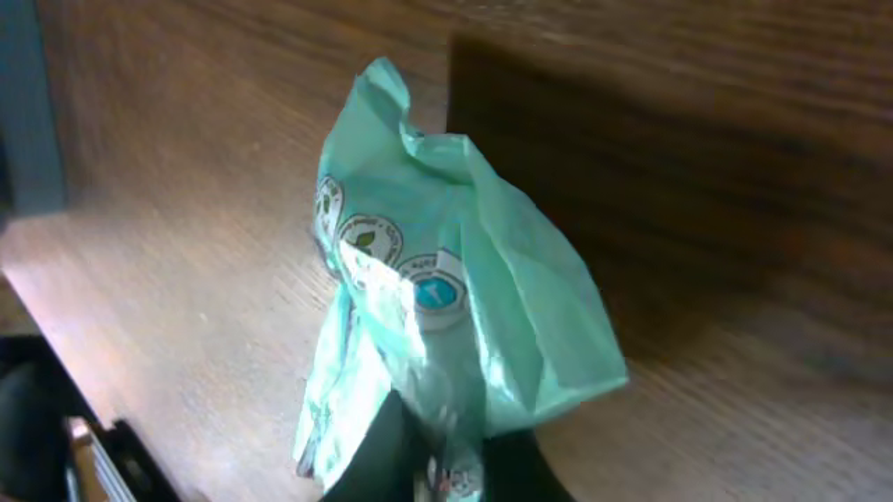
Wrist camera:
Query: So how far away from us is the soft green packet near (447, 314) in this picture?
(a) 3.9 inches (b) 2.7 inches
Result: (b) 2.7 inches
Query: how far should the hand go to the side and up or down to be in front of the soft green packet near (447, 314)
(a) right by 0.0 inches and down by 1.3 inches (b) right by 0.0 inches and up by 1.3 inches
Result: (b) right by 0.0 inches and up by 1.3 inches
